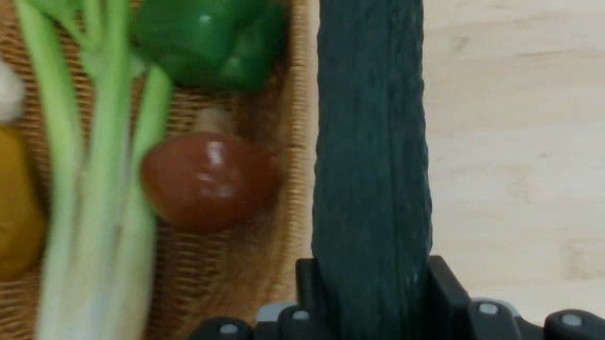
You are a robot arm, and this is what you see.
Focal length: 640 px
If you convert top-origin pixel y to y-up coordinates using y' = height - y, which has the larger y', the brown-capped mushroom or the green bell pepper seen at x=210, y=23?
Answer: the green bell pepper
If this photo were flipped left-to-right, on which side would the green bell pepper seen at x=210, y=23 appear, left or right?
Answer: right
